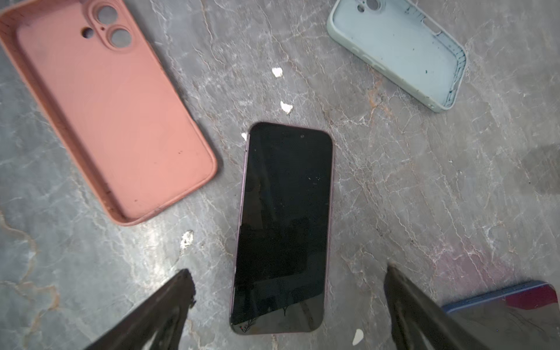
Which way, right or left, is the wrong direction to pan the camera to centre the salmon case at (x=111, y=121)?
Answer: right
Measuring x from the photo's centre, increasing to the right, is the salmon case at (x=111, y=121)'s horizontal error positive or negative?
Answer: negative
